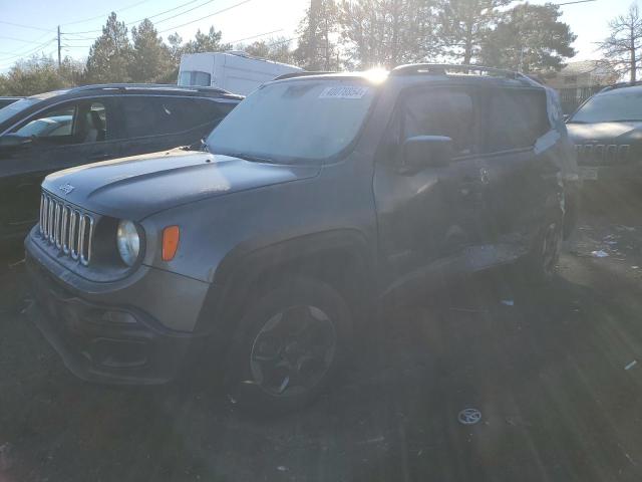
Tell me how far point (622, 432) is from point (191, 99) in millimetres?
5566

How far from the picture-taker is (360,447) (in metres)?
2.79

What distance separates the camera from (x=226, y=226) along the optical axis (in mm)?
2521

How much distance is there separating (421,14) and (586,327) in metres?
33.7

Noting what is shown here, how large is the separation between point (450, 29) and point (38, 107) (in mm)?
34207

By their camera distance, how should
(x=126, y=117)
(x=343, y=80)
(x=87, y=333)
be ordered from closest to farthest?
(x=87, y=333), (x=343, y=80), (x=126, y=117)

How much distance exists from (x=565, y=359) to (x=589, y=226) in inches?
177

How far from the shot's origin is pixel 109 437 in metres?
2.85

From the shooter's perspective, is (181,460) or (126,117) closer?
(181,460)

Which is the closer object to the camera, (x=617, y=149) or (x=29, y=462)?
(x=29, y=462)

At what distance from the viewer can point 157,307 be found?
7.98 feet

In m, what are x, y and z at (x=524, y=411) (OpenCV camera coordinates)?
(1.17, 0.98, 3.08)

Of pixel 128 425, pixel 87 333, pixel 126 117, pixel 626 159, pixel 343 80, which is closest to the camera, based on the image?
pixel 87 333

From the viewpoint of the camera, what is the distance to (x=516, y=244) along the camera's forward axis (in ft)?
14.6

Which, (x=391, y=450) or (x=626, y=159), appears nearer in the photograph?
(x=391, y=450)

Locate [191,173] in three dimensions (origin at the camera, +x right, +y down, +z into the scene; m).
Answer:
(-0.71, -0.37, 2.95)

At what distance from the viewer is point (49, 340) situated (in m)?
2.76

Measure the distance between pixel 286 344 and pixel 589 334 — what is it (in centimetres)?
255

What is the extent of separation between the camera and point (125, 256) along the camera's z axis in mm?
2566

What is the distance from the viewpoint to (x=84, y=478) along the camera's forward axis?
8.34 ft

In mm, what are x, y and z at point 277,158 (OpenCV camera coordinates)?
(-271, -515, 3334)

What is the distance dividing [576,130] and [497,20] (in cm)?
3069

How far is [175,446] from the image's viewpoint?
9.09ft
